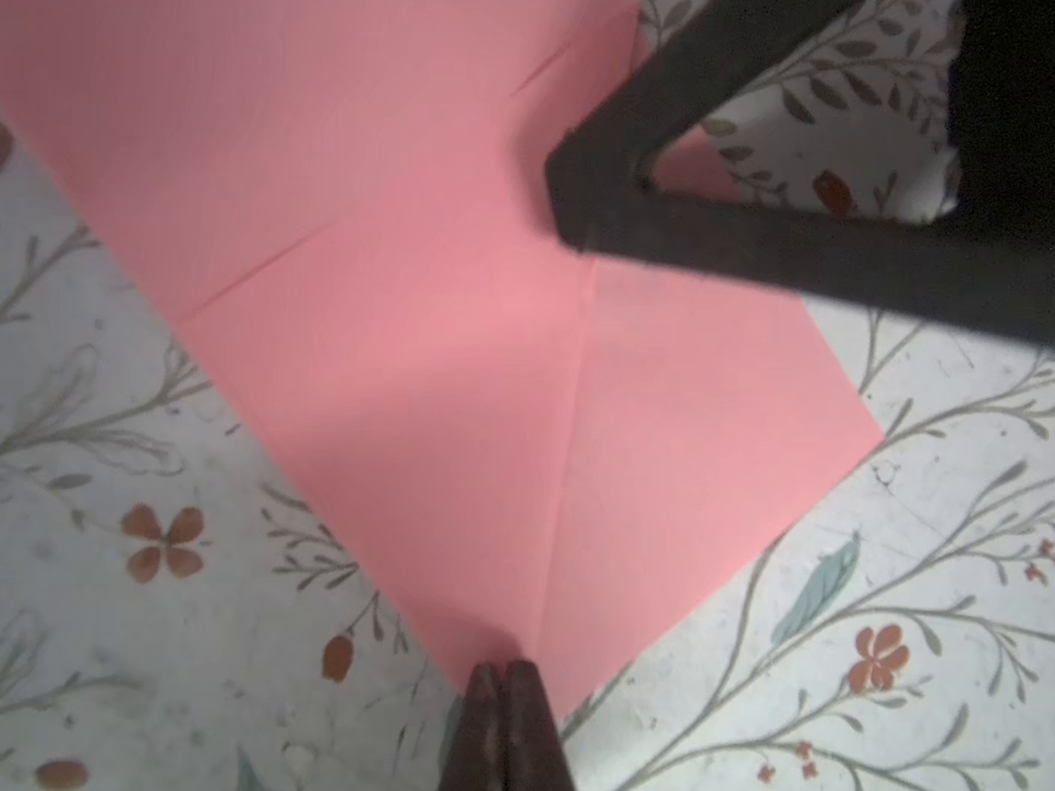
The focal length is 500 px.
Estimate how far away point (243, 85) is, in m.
0.084
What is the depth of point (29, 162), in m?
0.081
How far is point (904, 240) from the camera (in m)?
0.061
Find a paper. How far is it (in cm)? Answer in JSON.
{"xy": [553, 429], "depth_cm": 9.6}
